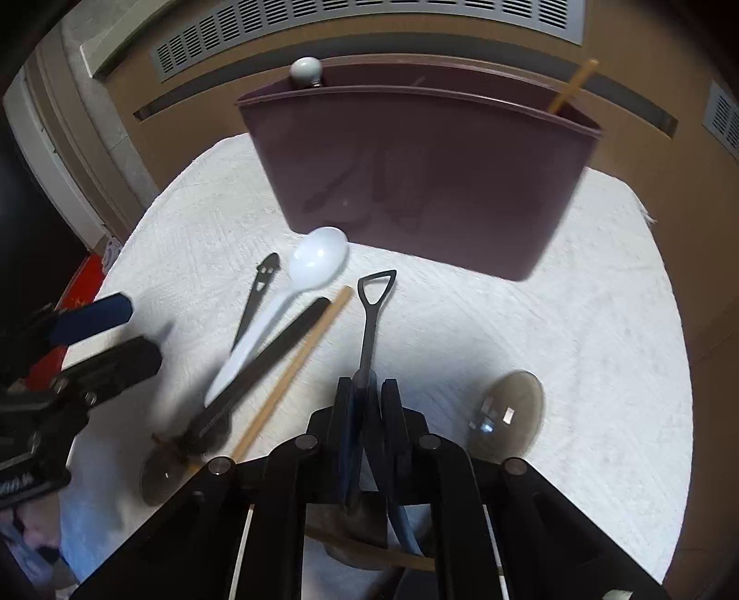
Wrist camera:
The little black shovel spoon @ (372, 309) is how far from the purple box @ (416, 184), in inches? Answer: approx. 2.8 inches
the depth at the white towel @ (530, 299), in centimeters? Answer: approx. 15.0 centimeters
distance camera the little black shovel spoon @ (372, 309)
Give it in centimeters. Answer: approx. 15.6 centimeters
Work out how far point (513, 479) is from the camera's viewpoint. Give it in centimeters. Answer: approx. 6.0 centimeters
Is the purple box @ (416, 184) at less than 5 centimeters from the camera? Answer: no
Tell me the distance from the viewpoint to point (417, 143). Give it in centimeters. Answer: approx. 10.6 centimeters
